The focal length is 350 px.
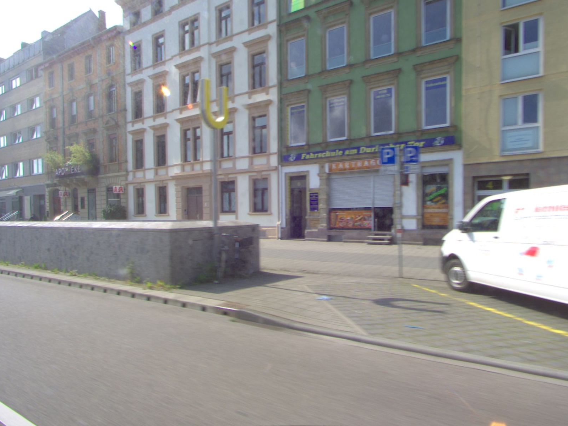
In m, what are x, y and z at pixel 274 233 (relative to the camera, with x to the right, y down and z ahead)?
(-0.50, 1.10, 19.48)

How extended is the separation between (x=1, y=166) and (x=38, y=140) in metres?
10.5

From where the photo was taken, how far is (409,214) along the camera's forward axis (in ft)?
51.1

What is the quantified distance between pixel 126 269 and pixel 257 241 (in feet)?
37.3

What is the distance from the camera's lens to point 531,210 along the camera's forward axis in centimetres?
502

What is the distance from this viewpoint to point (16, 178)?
126 ft

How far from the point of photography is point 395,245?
611 inches

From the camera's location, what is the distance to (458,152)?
14185 millimetres

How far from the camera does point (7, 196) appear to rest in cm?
4013

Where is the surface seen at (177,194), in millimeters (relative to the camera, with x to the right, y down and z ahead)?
(-7261, -1191, 24133)

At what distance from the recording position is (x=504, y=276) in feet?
17.6

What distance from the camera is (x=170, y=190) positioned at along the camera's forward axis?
79.6 ft

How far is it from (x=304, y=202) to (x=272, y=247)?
3.52 meters

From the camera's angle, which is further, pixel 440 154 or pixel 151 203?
pixel 151 203

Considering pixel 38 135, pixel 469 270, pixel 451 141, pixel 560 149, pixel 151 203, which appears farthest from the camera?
pixel 38 135

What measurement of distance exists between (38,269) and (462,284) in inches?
444

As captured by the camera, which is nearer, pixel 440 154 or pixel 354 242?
pixel 440 154

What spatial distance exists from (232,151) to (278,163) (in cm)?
365

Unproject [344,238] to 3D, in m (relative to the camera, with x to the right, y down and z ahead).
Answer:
(3.00, 1.21, 17.12)

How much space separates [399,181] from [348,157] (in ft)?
8.90

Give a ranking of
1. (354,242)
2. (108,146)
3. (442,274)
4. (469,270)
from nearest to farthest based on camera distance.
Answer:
(469,270), (442,274), (354,242), (108,146)

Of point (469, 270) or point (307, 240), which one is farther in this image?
point (307, 240)

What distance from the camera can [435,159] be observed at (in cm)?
1482
